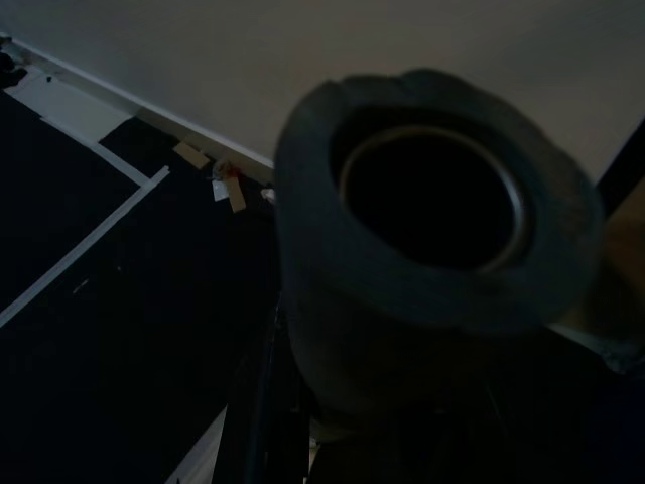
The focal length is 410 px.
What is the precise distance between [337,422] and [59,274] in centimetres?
92.0

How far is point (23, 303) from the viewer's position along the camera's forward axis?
2.620 ft

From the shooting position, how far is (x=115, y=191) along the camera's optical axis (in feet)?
2.976

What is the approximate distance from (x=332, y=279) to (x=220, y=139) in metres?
0.851

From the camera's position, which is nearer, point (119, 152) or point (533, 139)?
point (533, 139)

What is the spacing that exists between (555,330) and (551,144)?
0.690 metres

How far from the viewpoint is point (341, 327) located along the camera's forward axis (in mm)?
55

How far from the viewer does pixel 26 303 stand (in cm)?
79.8

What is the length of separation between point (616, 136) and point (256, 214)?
0.602 m

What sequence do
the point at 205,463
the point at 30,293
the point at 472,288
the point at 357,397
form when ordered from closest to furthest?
the point at 472,288 → the point at 357,397 → the point at 205,463 → the point at 30,293

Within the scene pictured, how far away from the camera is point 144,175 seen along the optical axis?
916 mm

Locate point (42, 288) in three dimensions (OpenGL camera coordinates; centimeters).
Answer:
(-56.0, -9.4, -81.0)

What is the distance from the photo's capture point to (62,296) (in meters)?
0.797

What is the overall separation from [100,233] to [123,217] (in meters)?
0.057

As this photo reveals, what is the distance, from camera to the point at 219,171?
2.868 ft

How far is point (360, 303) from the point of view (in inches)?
1.89

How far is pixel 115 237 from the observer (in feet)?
2.782

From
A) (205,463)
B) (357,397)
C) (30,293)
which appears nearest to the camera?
(357,397)

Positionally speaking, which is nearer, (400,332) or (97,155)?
(400,332)

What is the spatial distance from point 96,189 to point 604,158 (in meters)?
0.944

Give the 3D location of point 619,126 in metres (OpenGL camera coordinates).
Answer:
(0.256, 0.100, -0.353)

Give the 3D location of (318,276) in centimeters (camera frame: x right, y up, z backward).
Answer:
(-0.1, -0.4, -5.2)

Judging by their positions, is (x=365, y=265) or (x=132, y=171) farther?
(x=132, y=171)
